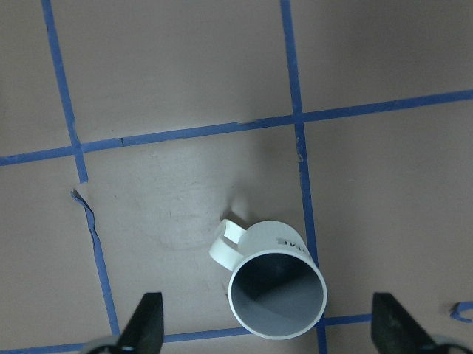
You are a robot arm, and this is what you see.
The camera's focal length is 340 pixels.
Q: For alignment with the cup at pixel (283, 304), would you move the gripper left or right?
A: right
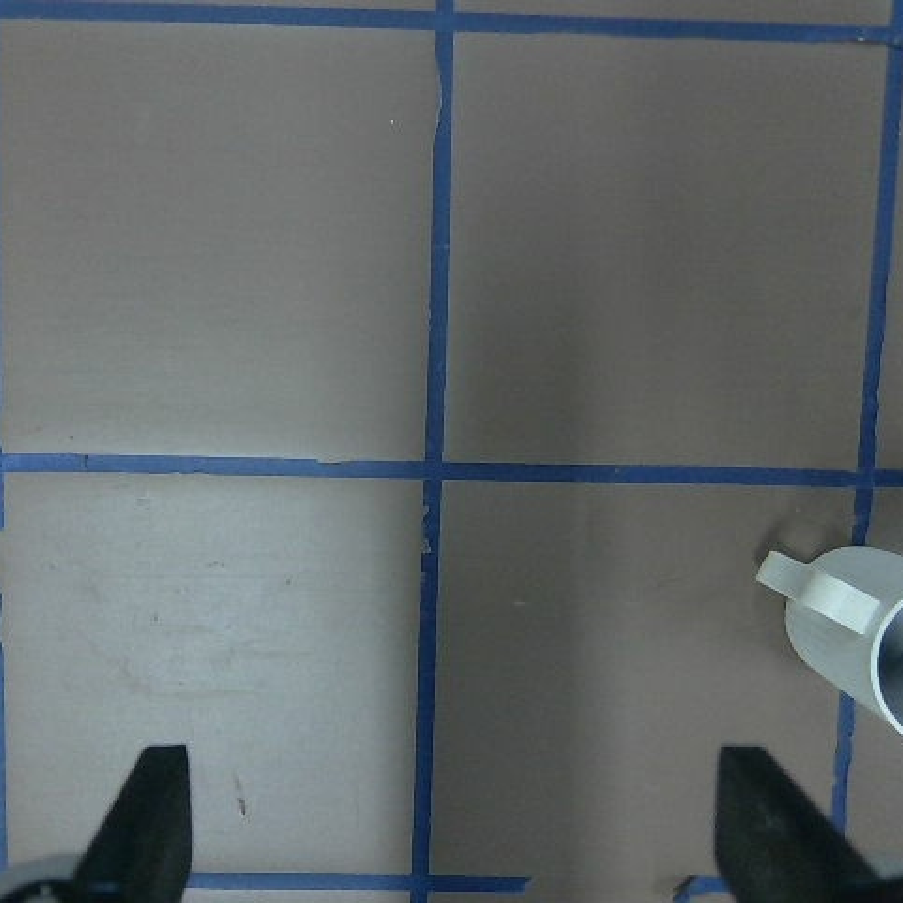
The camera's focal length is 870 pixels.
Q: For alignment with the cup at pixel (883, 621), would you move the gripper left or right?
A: right
